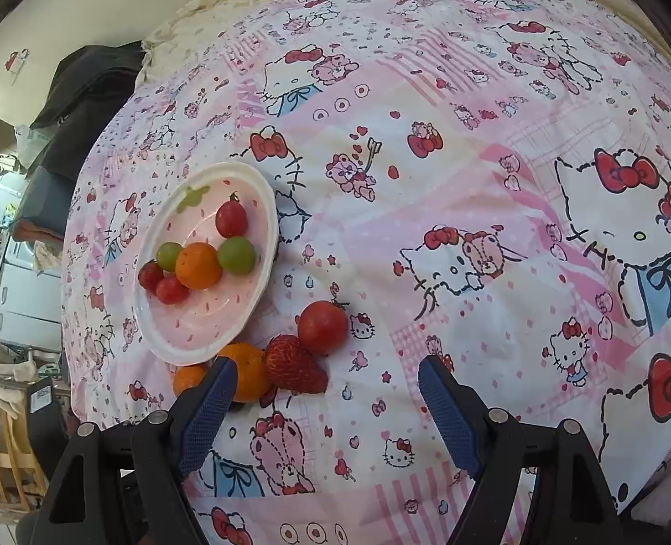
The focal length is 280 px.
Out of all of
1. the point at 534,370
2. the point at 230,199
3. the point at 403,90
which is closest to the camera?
the point at 534,370

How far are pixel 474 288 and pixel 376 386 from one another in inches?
3.07

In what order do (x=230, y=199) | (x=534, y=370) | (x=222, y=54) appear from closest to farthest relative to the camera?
1. (x=534, y=370)
2. (x=230, y=199)
3. (x=222, y=54)

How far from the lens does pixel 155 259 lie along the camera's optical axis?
0.894 ft

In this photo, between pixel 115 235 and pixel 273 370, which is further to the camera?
pixel 115 235

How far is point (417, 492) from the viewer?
0.113m

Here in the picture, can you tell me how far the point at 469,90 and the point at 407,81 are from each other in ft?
0.173

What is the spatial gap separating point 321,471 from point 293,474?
2.5 cm

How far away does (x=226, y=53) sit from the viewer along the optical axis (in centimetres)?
36.8

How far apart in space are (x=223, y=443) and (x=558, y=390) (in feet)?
0.751

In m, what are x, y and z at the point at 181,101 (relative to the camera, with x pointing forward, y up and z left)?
(0.380, 0.313, 0.271)

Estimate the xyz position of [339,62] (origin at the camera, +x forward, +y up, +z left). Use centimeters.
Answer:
(23.7, 22.3, -0.6)

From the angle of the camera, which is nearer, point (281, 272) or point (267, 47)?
point (281, 272)

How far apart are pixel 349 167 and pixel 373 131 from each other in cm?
3.6

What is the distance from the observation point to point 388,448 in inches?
5.14

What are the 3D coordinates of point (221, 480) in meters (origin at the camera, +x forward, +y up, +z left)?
(0.161, -0.162, 0.089)

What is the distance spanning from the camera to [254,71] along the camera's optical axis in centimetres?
30.7

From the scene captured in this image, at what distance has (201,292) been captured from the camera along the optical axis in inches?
9.75

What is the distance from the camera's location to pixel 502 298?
0.433 feet

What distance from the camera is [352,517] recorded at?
0.383 feet

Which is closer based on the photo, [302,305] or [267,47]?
[302,305]

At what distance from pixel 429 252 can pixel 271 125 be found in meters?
0.189

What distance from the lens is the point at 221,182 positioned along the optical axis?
259 mm
